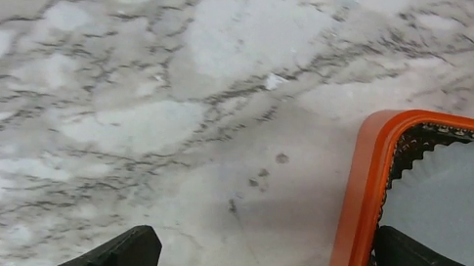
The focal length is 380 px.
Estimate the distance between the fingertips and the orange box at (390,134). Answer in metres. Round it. 0.06
